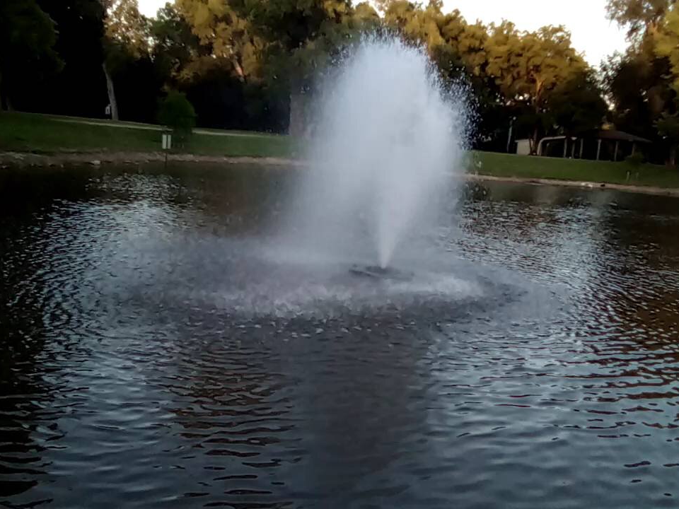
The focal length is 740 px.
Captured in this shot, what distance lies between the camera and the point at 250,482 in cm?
658

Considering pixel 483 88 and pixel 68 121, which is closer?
pixel 68 121

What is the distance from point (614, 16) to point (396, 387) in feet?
225

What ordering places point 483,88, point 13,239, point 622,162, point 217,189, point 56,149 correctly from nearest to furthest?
point 13,239, point 217,189, point 56,149, point 622,162, point 483,88

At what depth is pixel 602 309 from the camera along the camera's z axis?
45.2 ft

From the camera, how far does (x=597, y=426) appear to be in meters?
8.36

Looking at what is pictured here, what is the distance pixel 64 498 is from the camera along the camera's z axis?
6131 millimetres

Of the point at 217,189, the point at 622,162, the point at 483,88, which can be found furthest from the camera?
the point at 483,88

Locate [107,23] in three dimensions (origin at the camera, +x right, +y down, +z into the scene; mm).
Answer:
(-19144, -19046, 61713)

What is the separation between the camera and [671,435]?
27.2ft

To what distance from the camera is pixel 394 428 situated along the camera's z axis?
794 centimetres

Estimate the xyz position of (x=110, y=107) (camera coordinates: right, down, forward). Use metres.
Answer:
(-20.63, -13.31, 67.54)

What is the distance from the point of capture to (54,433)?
7287 mm

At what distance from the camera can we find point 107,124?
53828 millimetres

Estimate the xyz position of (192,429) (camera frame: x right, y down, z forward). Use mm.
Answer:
(-1497, 1780, 7584)

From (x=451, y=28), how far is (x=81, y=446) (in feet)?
228

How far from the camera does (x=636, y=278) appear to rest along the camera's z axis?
17.3 meters

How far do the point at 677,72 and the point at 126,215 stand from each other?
44970 millimetres

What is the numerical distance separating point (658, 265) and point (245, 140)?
38.6 metres

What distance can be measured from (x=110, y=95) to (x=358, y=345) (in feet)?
195

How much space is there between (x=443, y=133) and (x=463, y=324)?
9880 mm

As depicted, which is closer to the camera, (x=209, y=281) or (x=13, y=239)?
(x=209, y=281)

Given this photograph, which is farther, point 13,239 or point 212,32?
point 212,32
